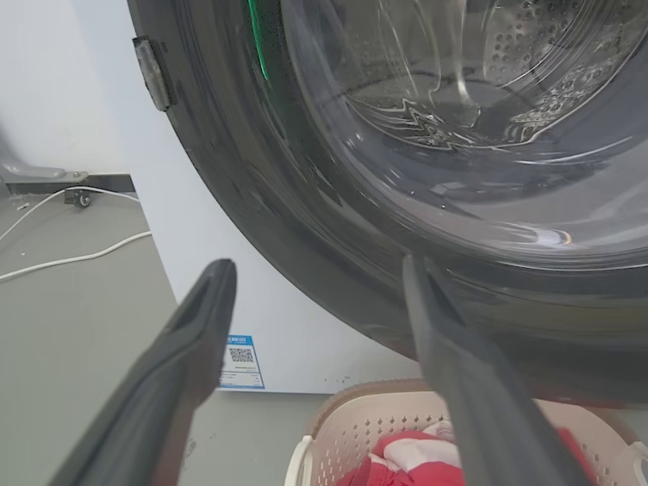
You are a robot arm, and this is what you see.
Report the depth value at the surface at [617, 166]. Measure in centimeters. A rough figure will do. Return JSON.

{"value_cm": 34}

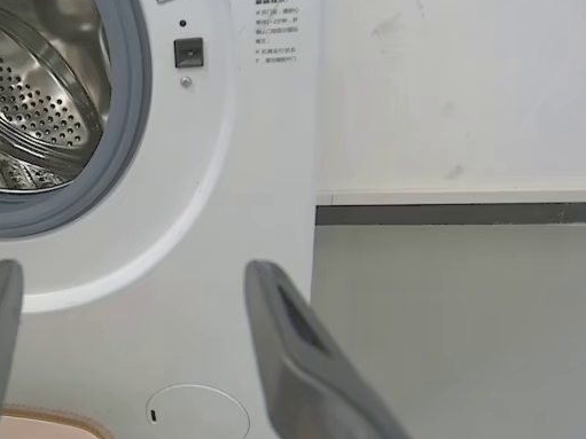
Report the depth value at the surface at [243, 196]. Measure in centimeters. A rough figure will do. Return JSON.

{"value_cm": 48}

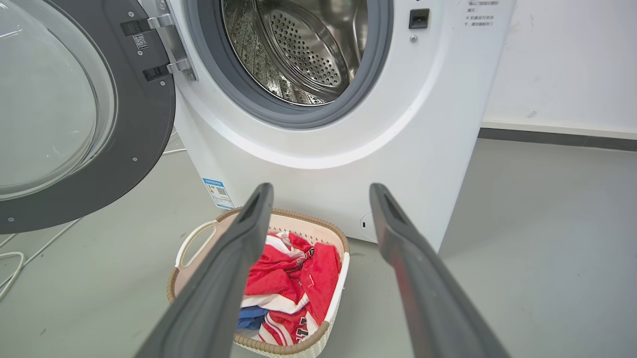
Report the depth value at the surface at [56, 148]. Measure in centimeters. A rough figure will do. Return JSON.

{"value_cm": 37}

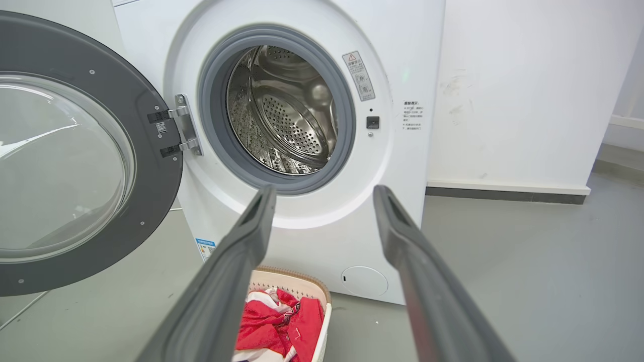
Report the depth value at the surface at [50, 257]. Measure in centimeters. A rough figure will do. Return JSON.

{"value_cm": 43}

